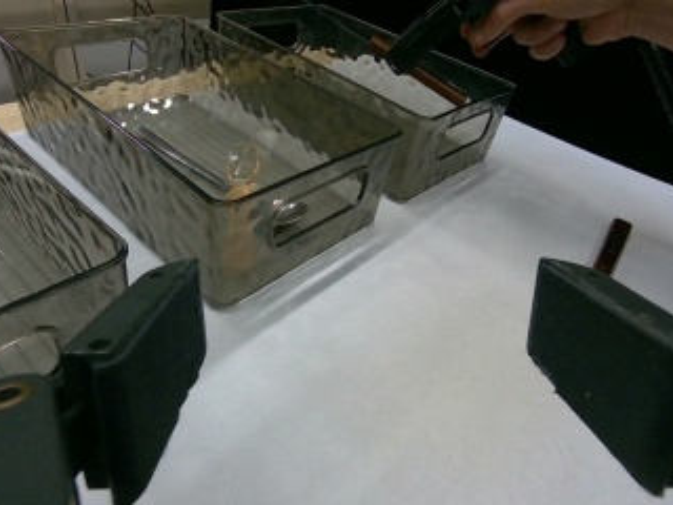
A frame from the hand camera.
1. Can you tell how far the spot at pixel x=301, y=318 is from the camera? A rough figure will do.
11 inches.
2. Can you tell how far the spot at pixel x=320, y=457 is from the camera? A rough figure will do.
8 inches.
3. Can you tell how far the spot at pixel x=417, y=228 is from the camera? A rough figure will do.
14 inches.
